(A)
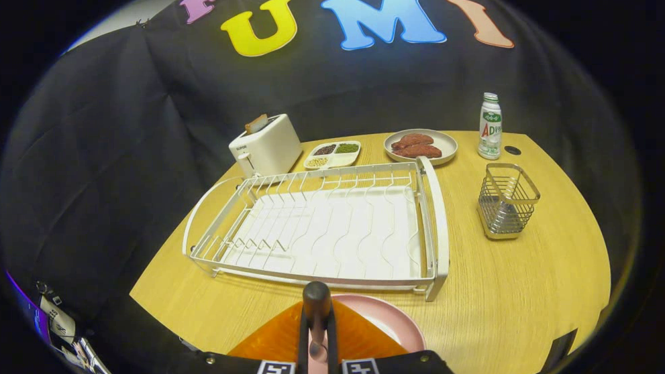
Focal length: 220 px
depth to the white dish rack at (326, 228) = 0.39 metres
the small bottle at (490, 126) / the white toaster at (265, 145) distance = 0.56 metres
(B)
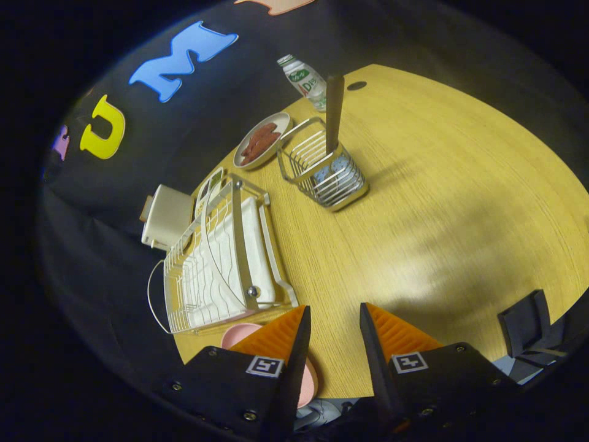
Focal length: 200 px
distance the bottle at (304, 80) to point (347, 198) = 0.31 metres
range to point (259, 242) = 0.33 metres
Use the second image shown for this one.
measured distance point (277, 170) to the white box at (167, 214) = 0.41 metres
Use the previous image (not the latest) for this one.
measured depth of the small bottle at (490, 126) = 0.41 metres
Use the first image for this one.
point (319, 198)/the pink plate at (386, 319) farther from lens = Point (319, 198)
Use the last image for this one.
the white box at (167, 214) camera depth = 0.56 metres
